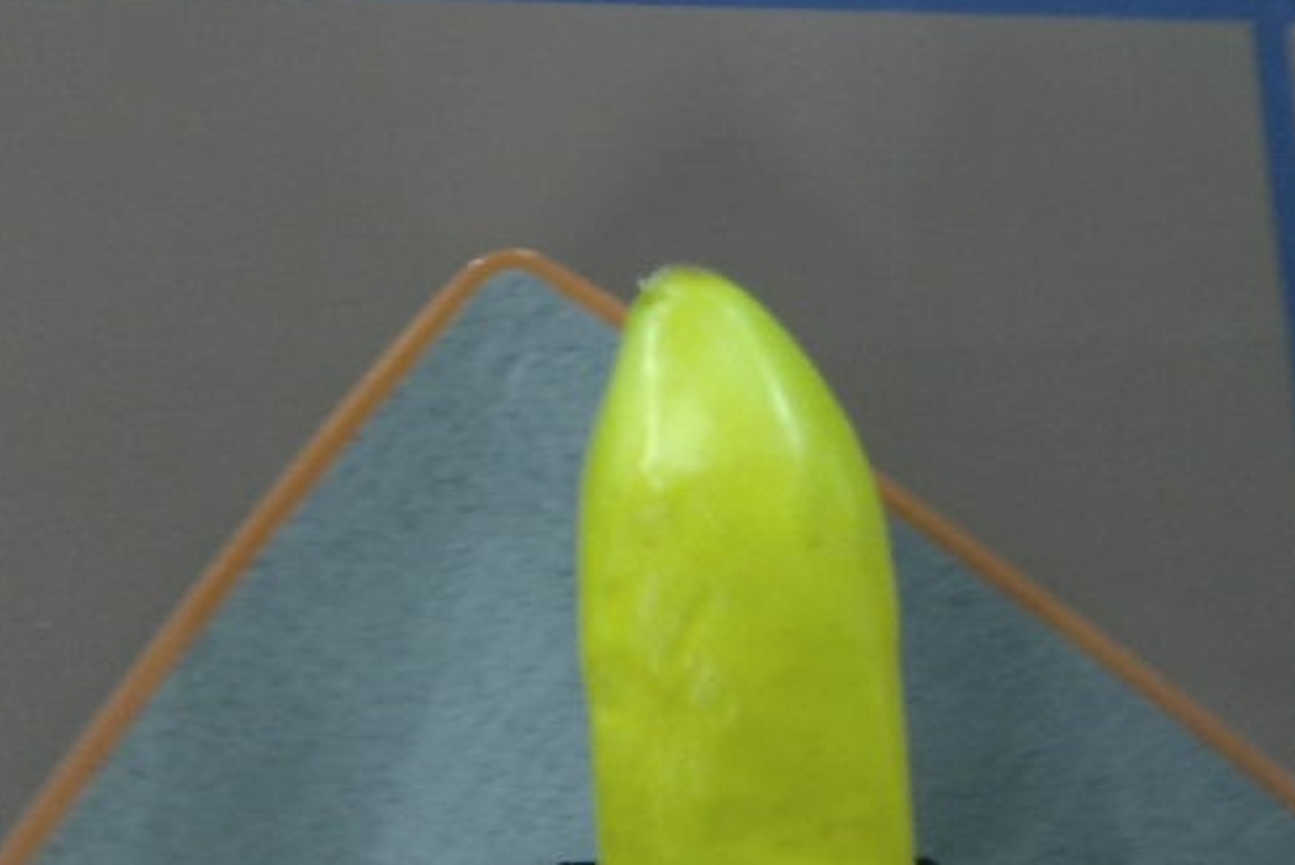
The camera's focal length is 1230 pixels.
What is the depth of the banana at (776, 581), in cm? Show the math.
True size ≈ 4.1 cm
Edge pixels: (579, 595), (890, 573)
Apparent size = sqrt((890 - 579)^2 + (595 - 573)^2) = 312 px
Distance = focal length * true size / apparent size = 1230 * 4.1 / 312 = 16.2 cm
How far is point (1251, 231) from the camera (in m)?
0.30
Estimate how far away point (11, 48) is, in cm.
25.0
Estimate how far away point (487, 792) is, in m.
0.20
